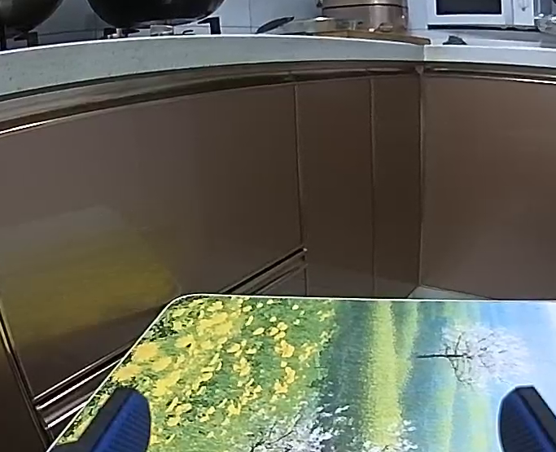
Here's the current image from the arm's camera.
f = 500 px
Give me the range from the camera to the surface at x=535, y=24. I need it in m. -> I'd say 1.456 meters.
Give me the range from the camera to the surface at x=378, y=9. I need it in m. -> I'd say 1.615 meters.
Give me the range from the camera to the surface at x=385, y=346. I need it in m. -> I'd say 0.527 meters.
